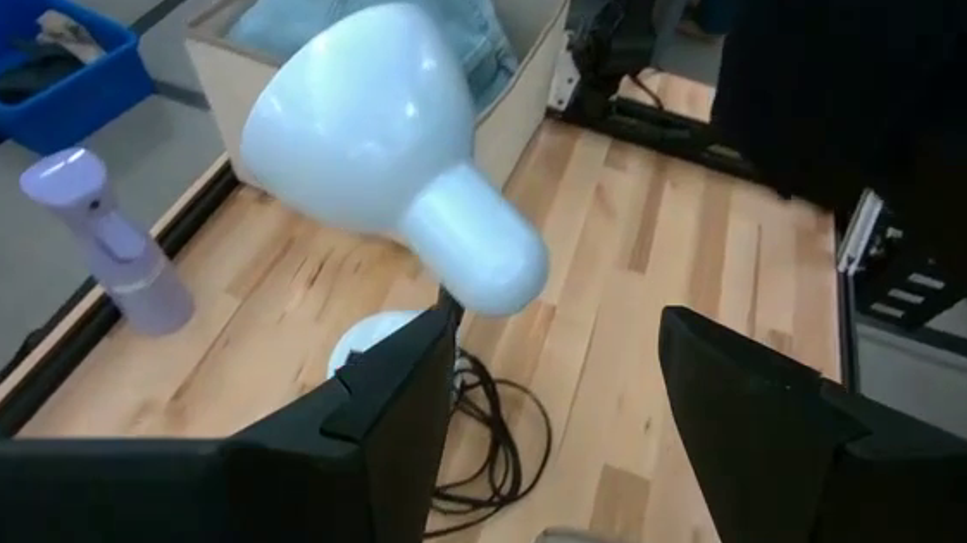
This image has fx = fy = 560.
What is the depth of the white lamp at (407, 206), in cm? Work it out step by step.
Real size ≈ 14.6 cm
Edge pixels: (308, 44), (470, 308)
Size in pixels = √((470 - 308)² + (308 - 44)²) = 310 px
Distance from the camera = focal length · real size / size in pixels = 560 · 14.6 / 310 = 26.4 cm
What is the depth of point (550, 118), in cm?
82.6
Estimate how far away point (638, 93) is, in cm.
88.3
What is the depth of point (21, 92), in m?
1.781
